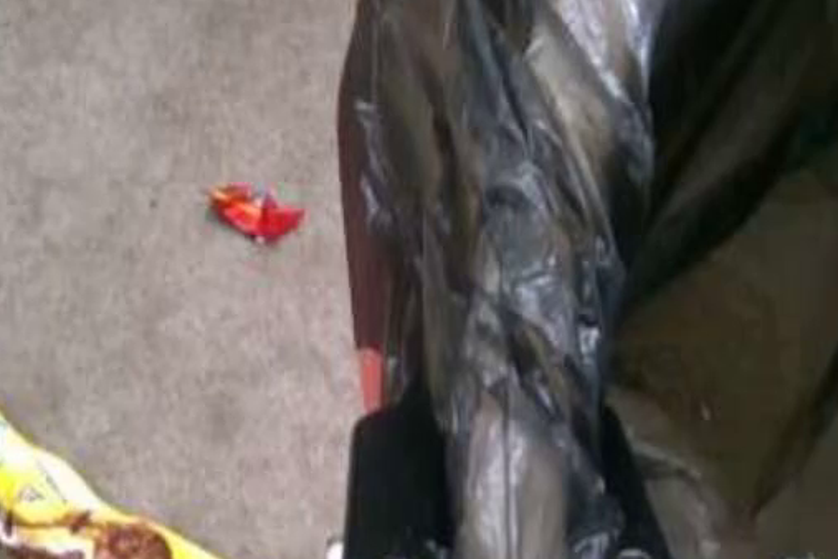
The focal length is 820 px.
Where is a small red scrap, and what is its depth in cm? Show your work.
Position in the image: (252, 210)
Edges: (213, 191), (291, 230)
Apparent size = sqrt((291 - 213)^2 + (230 - 191)^2) = 87 px
Real size ≈ 6.5 cm
Distance from the camera = focal length * real size / apparent size = 820 * 6.5 / 87 = 61.3 cm
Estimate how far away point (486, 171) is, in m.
0.123
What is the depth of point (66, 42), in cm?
69.5
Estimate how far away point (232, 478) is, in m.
0.520
